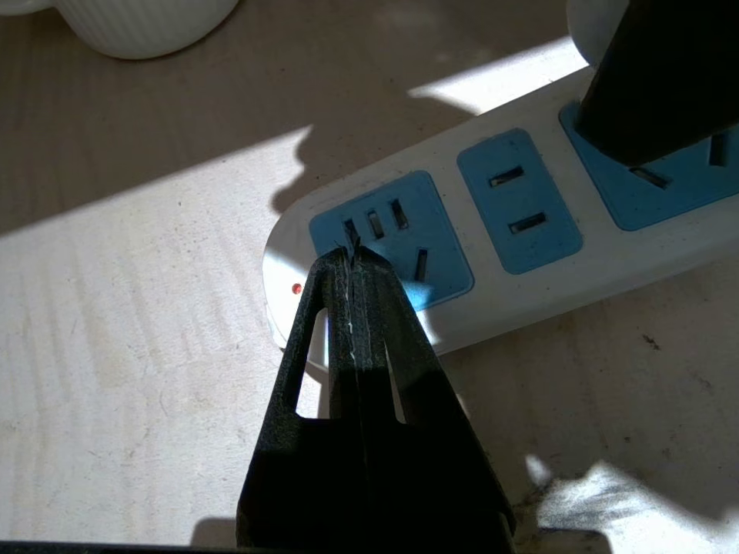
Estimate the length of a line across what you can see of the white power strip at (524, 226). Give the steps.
True span ≈ 5.2 cm
Endpoints: (484, 114), (556, 314)
Span in the image = √((556 − 484)² + (314 − 114)²) = 213 px
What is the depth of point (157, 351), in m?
0.17
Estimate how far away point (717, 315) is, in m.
0.14
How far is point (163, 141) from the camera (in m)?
0.21
